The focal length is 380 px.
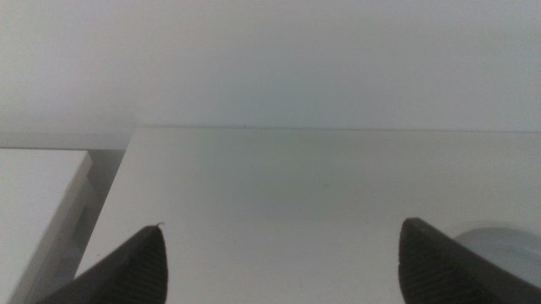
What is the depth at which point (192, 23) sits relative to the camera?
50.1cm

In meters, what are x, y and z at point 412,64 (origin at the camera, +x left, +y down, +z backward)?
(-0.198, -0.122, -0.536)

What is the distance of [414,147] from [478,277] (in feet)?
1.78

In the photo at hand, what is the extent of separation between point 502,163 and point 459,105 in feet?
0.35

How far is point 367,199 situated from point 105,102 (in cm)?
41.7

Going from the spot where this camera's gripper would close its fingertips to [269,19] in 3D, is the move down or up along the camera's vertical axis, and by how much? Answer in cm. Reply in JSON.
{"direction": "up", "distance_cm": 20.2}

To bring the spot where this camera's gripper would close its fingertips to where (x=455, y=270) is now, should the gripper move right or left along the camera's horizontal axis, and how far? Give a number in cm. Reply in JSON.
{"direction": "right", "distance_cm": 3.8}

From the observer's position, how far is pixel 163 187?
1.741 feet

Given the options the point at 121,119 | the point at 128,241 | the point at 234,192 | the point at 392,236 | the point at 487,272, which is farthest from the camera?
the point at 121,119

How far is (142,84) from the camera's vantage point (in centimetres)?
56.8

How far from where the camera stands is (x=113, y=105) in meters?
0.60

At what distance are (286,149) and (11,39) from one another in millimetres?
411

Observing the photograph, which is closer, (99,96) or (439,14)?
(439,14)

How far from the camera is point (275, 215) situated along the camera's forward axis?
19.47 inches

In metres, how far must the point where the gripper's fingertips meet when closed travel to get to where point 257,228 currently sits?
0.37

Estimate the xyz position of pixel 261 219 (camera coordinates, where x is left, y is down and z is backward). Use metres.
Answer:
(0.011, 0.086, -0.491)

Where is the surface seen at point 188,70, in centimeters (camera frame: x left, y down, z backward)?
(11.6, -11.7, -55.0)

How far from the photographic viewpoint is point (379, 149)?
0.59 metres

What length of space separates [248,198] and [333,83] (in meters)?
0.21

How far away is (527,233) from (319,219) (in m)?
0.26

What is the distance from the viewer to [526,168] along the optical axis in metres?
0.56

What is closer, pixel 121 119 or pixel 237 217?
pixel 237 217

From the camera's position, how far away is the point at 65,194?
20.43 inches

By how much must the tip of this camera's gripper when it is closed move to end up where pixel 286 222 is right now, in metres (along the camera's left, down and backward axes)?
(-0.017, 0.059, -0.368)

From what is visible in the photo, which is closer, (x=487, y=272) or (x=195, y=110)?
(x=487, y=272)

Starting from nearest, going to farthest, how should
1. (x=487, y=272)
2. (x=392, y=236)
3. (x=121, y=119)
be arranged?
(x=487, y=272) → (x=392, y=236) → (x=121, y=119)

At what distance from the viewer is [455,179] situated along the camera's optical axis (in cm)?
54.3
